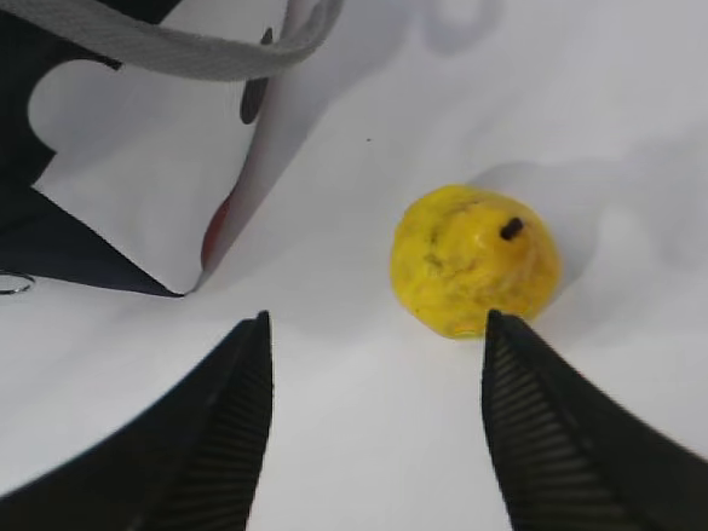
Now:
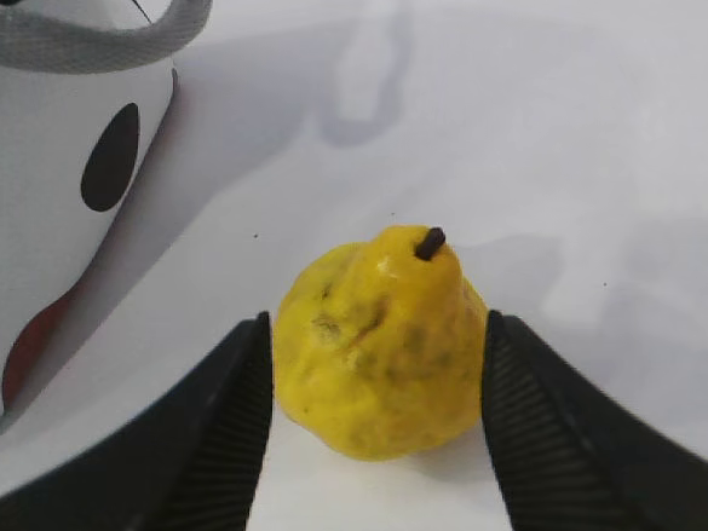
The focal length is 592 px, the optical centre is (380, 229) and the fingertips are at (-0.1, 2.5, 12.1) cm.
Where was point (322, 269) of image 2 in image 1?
[429, 211]
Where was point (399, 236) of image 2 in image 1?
[490, 221]
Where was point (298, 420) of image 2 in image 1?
[412, 314]
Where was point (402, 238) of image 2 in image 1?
[492, 222]
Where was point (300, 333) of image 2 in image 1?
[414, 262]
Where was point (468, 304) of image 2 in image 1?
[536, 253]
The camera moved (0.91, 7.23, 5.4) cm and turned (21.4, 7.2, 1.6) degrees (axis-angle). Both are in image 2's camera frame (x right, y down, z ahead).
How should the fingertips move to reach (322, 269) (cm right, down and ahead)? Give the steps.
Match in image 1: (429, 211)
Lens distortion: small
With the camera's turn undone = (429, 211) rotated by (-21.4, -7.2, -1.6) degrees = (357, 440)
Disparity in y = 440 - 269 = 171 px
Pixels from centre = 440 - 229 = 211 px
Depth = (focal length * move down - pixels from centre * move ahead) / disparity = (592 * 7.23 - 211 * 5.4) / 171 = (4280.16 - 1139.4) / 171 = 3140.76 / 171 = 18.4 cm
Right of the camera = (x - centre x) * depth / focal length = (322 - 380) * 18.4 / 592 = -1.8 cm
Down from the camera = (y - centre y) * depth / focal length = (269 - 229) * 18.4 / 592 = 1.2 cm
Offset = (right, down, depth) - fingertips = (-1.8, 1.2, 18.4) - (-0.1, 2.5, 12.1) = (-1.7, -1.3, 6.3) cm
Between the fingers? no
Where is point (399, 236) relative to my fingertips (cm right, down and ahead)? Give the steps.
Match in image 1: (490, 221)
Lens distortion: small
With the camera's turn undone = (490, 221) rotated by (-21.4, -7.2, -1.6) degrees = (421, 448)
Disparity in y = 448 - 236 = 212 px
Pixels from centre = 448 - 229 = 219 px
Depth = (focal length * move down - pixels from centre * move ahead) / disparity = (592 * 7.23 - 219 * 5.4) / 212 = (4280.16 - 1182.6) / 212 = 3097.56 / 212 = 14.6 cm
Right of the camera = (x - centre x) * depth / focal length = (399 - 380) * 14.6 / 592 = 0.5 cm
Down from the camera = (y - centre y) * depth / focal length = (236 - 229) * 14.6 / 592 = 0.2 cm
Offset = (right, down, depth) - fingertips = (0.5, 0.2, 14.6) - (-0.1, 2.5, 12.1) = (0.6, -2.3, 2.5) cm
Between the fingers? no
